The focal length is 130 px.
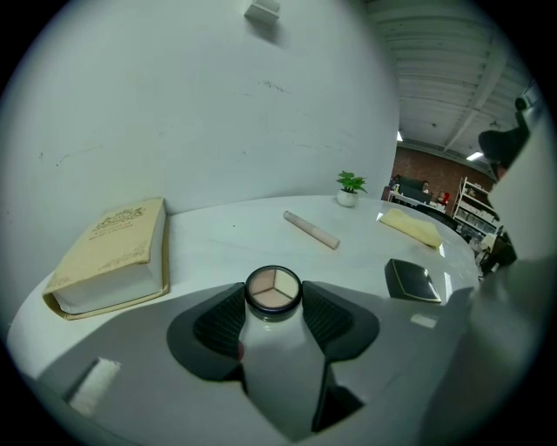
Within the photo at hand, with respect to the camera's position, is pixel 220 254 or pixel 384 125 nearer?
pixel 220 254

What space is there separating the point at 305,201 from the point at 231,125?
0.279 metres

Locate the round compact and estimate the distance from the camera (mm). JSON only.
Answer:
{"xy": [274, 289], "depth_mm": 100}

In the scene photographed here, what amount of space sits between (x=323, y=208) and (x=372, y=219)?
0.134 meters

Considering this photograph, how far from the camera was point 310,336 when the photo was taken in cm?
8.1

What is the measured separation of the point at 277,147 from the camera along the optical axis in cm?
34.7

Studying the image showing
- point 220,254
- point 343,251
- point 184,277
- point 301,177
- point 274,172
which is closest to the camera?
point 184,277

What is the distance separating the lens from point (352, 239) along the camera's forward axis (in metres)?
0.209

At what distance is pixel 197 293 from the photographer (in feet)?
0.382

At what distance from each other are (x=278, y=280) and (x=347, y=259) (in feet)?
0.377

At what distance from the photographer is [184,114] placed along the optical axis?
0.630 ft

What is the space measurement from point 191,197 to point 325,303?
32.2 cm

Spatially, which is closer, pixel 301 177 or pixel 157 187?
pixel 157 187

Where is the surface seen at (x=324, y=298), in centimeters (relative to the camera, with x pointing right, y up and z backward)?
(3.0, -4.7, -7.1)

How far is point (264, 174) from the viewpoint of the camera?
0.361 m

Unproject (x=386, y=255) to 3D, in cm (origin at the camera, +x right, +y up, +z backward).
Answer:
(17.9, -5.6, -17.1)

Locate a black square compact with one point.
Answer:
(412,280)

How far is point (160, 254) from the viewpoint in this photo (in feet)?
0.422

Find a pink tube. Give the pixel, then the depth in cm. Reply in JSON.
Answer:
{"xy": [311, 229], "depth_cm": 21.5}

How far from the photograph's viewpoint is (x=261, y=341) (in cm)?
7.8
